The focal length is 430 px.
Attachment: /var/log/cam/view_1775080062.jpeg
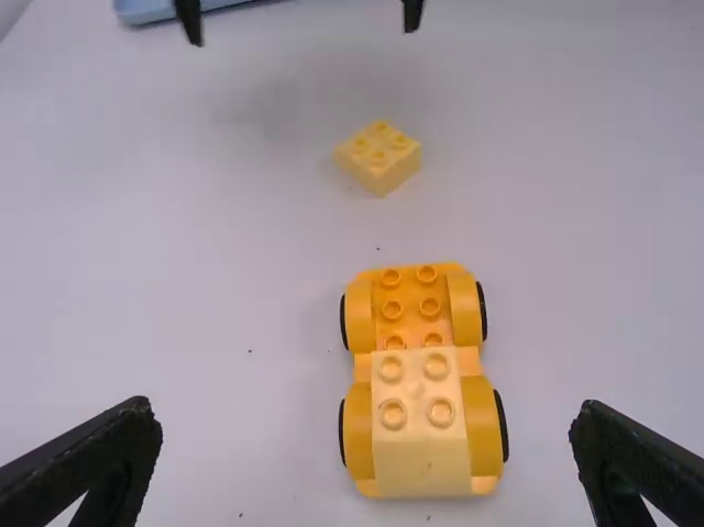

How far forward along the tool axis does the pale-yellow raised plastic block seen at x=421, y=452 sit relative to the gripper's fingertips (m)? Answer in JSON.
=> {"result_m": 0.031}
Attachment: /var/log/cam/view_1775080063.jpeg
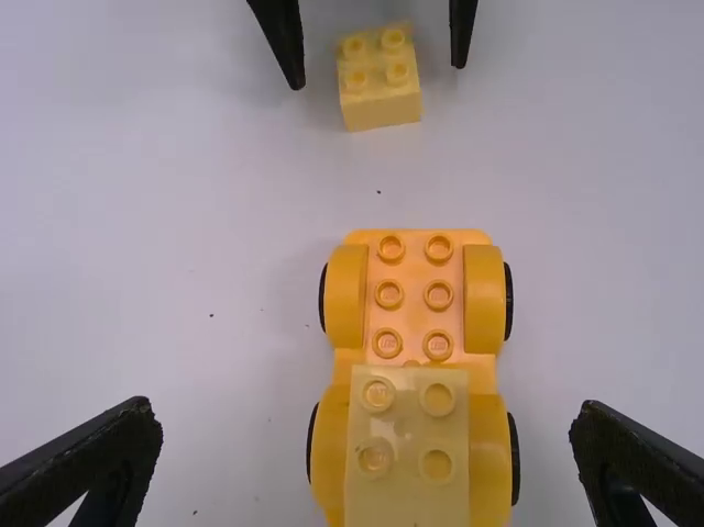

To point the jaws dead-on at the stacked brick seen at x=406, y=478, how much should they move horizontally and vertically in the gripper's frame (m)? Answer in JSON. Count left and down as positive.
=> {"left_m": -0.011, "down_m": 0.024}
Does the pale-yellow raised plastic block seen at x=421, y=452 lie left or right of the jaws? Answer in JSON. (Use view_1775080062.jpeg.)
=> {"result": "right"}
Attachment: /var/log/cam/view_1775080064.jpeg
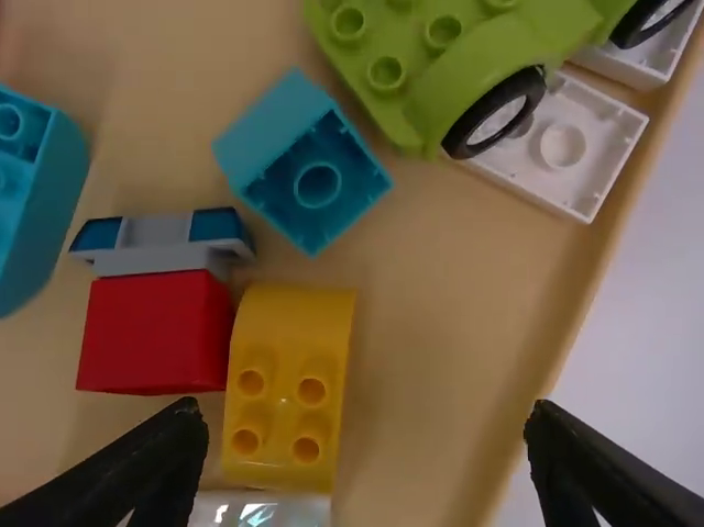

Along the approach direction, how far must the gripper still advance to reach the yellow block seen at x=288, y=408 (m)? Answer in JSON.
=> {"result_m": 0.016}
